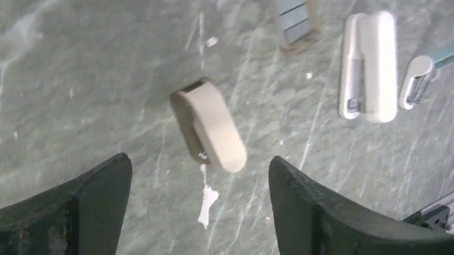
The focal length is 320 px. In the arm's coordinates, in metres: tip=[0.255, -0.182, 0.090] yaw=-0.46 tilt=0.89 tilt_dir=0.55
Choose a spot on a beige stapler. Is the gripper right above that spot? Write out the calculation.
Beige stapler: pixel (209, 130)
Where the gripper would land: (134, 128)
Offset right in the image: about 0.037 m
Offset up in the image: about 0.002 m
Image right, in the arm's axes = (cos(yaw), sin(yaw)) = (cos(-0.46), sin(-0.46)) = (0.896, -0.444)
Image up, in the arm's axes = (-sin(yaw), cos(yaw)) = (0.444, 0.896)
Move = offset right * image right + offset up * image up = 0.037 * (0.896, -0.444) + 0.002 * (0.444, 0.896) = (0.034, -0.015) m
New position = tip + move = (0.255, -0.182) + (0.034, -0.015) = (0.289, -0.197) m
Length of the move = sqrt(0.034^2 + (-0.015)^2) = 0.037 m
Lined up (within 0.02 m)? 0.037 >= 0.02, so no
